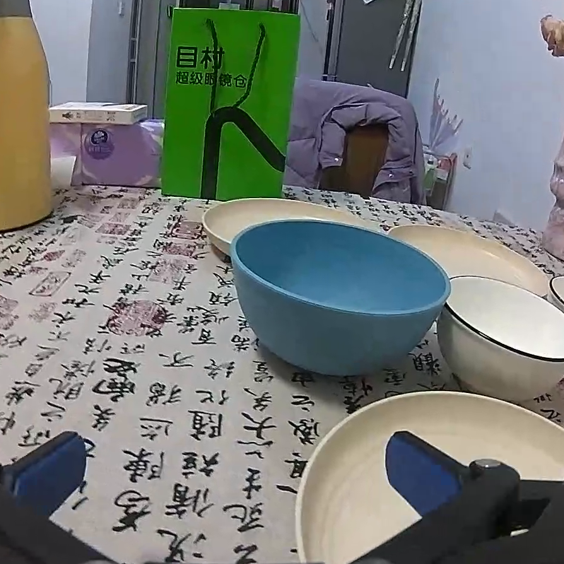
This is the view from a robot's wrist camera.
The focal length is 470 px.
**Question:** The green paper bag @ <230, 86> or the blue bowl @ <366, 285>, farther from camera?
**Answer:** The green paper bag.

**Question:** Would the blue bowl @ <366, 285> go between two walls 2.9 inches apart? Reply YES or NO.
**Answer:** NO.

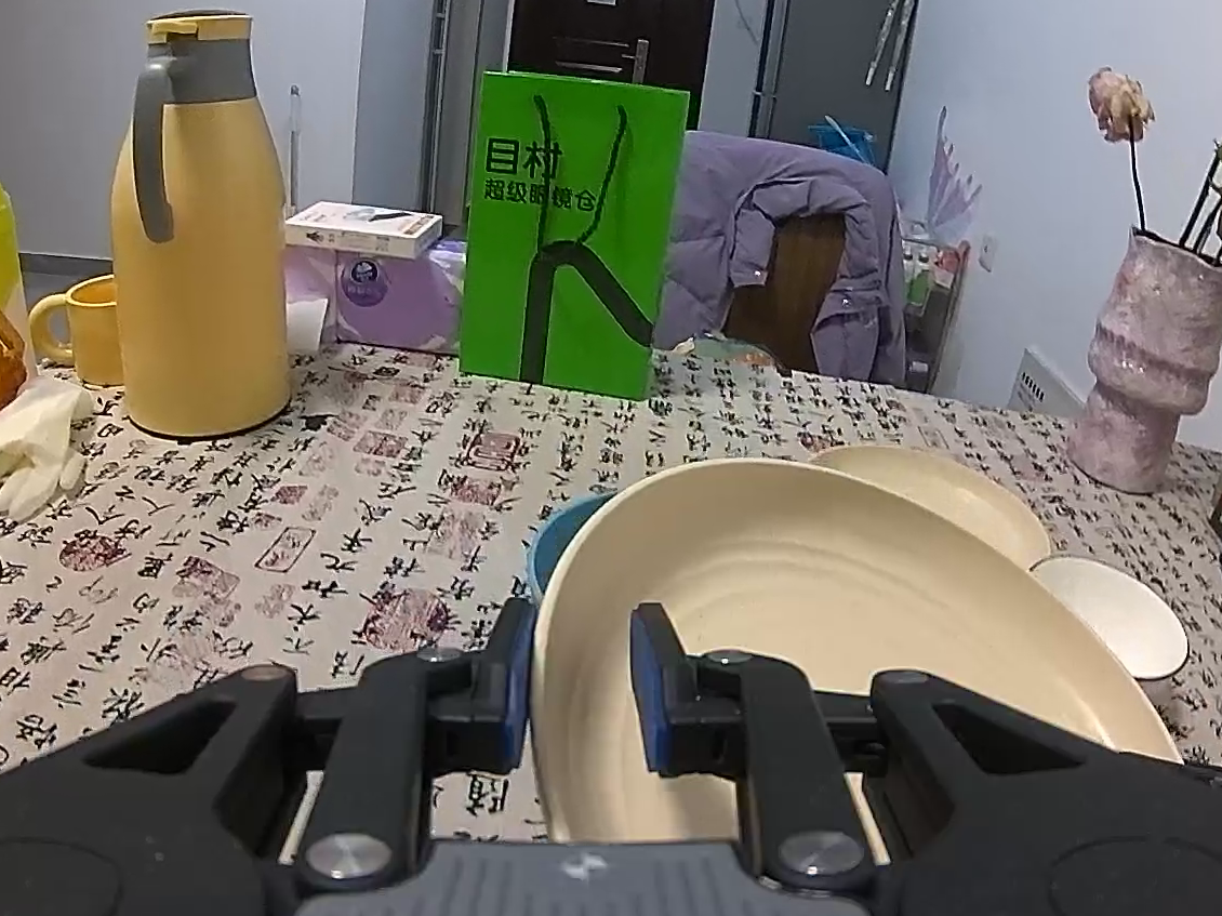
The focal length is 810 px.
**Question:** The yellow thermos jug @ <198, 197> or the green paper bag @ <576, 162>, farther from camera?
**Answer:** The green paper bag.

